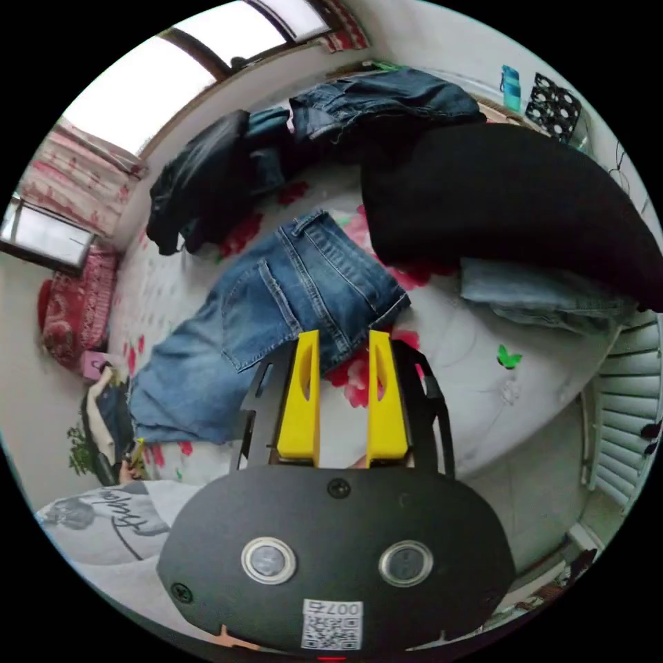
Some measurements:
What is the Euclidean distance between the spot at (409, 245) and the spot at (420, 175)?
A. 10 cm B. 14 cm
A

Find the distance between the spot at (352, 220) and the spot at (276, 216).
A. 17 cm B. 4 cm C. 8 cm
A

Which is further into the scene, the spot at (352, 220) or the spot at (485, 347)?
A. the spot at (485, 347) B. the spot at (352, 220)
B

Determine whether the spot at (276, 216) is positioned farther from the camera than the spot at (409, 245).
A. Yes B. No
A

If you measured straight from the spot at (464, 276) to the spot at (485, 347) with a ruler, what would you get?
A. 19 cm B. 9 cm
B

Out of the spot at (194, 473) and the spot at (464, 276), which is closer in?
A. the spot at (464, 276) B. the spot at (194, 473)
A

